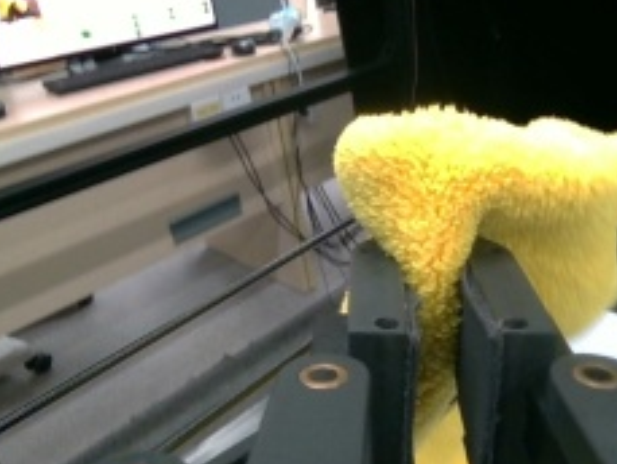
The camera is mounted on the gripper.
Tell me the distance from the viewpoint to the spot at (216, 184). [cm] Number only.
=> 155.9
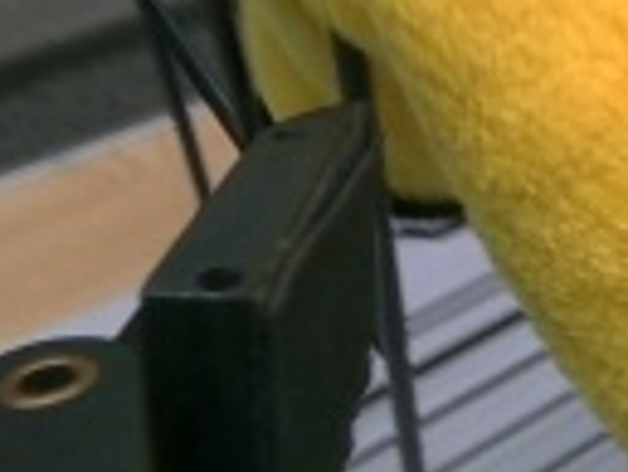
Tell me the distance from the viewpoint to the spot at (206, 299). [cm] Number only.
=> 7.4
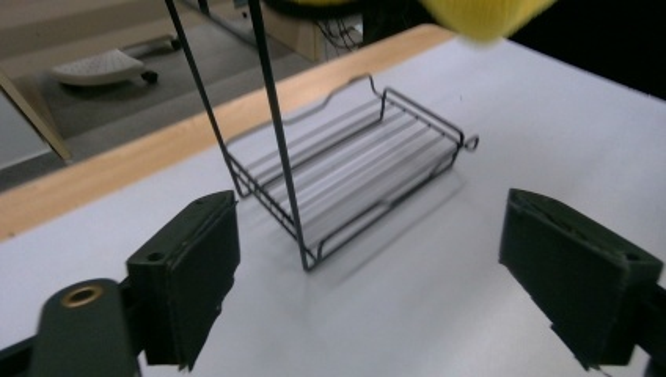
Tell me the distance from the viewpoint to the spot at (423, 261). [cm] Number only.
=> 28.9
